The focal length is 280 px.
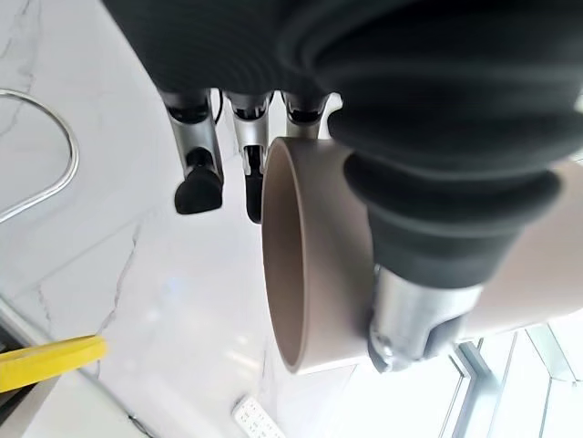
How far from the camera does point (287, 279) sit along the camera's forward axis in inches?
6.99

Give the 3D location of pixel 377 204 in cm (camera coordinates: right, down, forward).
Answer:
(1.9, -0.7, 6.8)

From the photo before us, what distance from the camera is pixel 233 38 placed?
0.205 ft

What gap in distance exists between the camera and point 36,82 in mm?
677

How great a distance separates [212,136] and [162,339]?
2.415 feet

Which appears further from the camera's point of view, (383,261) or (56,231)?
(56,231)

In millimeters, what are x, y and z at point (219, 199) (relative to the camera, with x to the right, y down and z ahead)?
(-35, -16, 126)

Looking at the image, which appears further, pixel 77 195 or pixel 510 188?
pixel 77 195

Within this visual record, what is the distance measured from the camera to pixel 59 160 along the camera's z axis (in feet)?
2.208

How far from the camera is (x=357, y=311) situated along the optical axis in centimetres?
9.9

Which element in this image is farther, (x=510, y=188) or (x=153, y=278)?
(x=153, y=278)

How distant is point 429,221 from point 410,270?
16 mm

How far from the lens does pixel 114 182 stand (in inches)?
28.76

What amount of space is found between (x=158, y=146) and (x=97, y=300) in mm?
438

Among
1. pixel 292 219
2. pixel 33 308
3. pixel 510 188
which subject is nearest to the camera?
pixel 510 188

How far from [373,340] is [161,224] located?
786 mm

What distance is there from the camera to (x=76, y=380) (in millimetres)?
553

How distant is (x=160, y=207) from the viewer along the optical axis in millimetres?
780

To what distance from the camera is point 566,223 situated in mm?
110

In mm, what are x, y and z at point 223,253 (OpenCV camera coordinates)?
(-222, 52, 850)

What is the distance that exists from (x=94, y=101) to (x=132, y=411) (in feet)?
2.559

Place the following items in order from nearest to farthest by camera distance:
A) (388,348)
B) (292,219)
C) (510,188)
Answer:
1. (510,188)
2. (388,348)
3. (292,219)

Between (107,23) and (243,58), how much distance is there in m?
1.063
